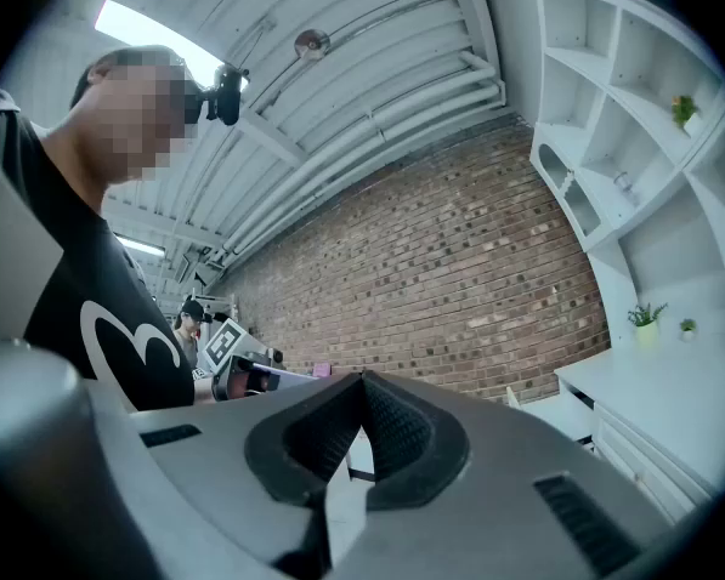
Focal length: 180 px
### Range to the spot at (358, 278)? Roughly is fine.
143cm

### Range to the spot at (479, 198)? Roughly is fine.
104cm

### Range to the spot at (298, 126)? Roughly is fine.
125cm

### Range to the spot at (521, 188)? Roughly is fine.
89cm

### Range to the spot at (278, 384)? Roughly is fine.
18cm

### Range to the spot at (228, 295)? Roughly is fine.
264cm

